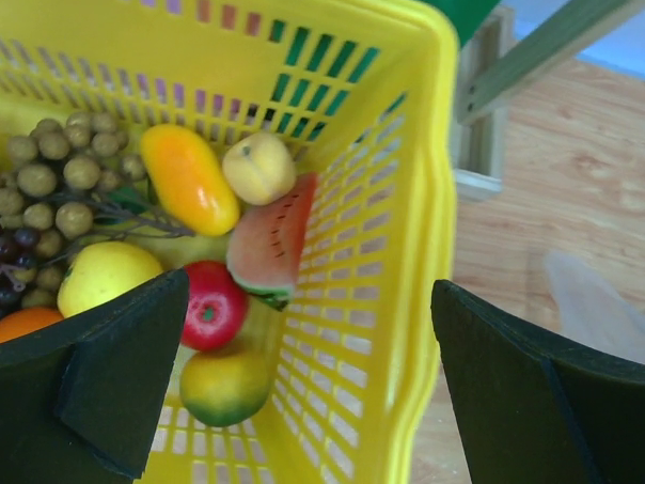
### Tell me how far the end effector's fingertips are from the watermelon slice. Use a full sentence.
The distance from the fingertips to the watermelon slice is 21.6 cm.

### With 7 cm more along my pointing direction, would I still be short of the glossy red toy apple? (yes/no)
Yes

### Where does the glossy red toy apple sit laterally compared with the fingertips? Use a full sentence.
The left/right displacement of the glossy red toy apple relative to the tool tip is 7.7 cm to the left.

